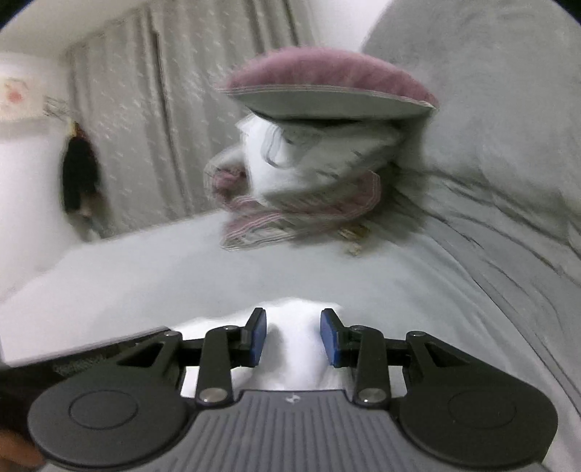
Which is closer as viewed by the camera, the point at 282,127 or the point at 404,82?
the point at 404,82

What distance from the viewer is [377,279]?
17.11 inches

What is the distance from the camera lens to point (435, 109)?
40.9cm

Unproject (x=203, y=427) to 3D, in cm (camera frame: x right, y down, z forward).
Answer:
(-1.8, 3.6, 4.5)

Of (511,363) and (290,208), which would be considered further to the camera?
(290,208)

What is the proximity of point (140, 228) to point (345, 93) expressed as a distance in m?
2.678

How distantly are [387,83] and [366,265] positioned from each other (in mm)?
356

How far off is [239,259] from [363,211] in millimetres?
346

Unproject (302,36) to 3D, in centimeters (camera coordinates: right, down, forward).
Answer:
(9.4, -199.3, 188.7)

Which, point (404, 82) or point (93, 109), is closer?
point (404, 82)

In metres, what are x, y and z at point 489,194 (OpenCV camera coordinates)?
(0.279, -0.083, 0.299)

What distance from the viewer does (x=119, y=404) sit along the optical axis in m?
0.044

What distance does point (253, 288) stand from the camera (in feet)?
1.729

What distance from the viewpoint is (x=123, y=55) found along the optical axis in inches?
71.85

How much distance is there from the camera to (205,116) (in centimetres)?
214.0

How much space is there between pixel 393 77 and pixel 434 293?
40.4 centimetres

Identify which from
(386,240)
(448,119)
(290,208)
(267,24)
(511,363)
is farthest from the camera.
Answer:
(267,24)

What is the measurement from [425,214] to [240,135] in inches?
82.27

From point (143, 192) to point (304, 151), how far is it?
236.6cm

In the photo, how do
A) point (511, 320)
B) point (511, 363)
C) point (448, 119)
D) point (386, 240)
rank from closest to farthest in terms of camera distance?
point (511, 363), point (511, 320), point (448, 119), point (386, 240)

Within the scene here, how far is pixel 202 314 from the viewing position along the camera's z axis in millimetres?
473

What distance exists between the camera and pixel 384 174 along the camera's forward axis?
656 mm

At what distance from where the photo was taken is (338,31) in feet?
4.856
